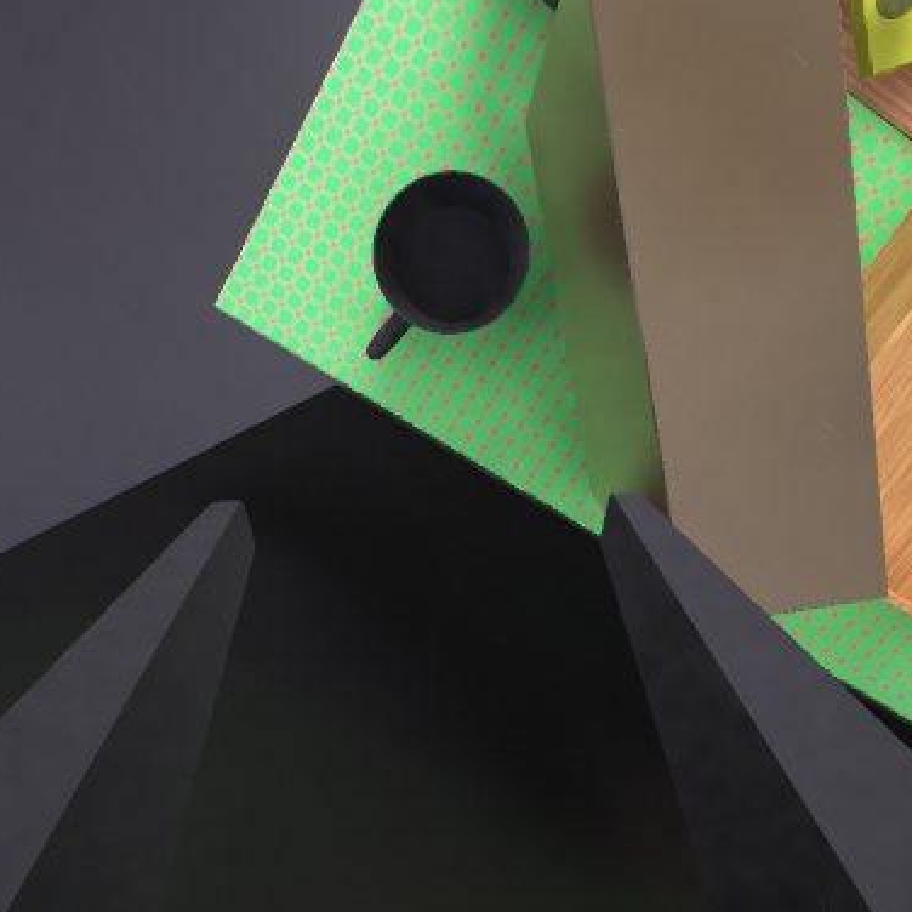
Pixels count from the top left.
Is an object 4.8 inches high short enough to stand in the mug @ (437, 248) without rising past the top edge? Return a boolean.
False
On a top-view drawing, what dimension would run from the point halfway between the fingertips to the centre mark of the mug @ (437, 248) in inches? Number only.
3.2
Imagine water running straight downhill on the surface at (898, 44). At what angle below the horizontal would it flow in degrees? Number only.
0
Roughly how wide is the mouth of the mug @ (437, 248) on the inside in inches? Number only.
3.1
